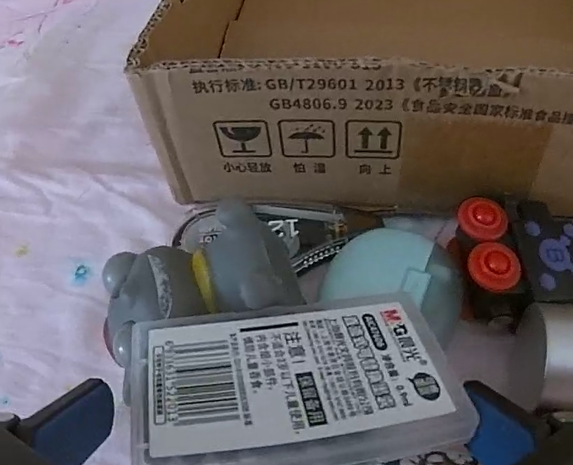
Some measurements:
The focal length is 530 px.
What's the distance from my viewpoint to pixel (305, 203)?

217 mm

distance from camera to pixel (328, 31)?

285 mm

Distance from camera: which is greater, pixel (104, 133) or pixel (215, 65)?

Pixel (104, 133)

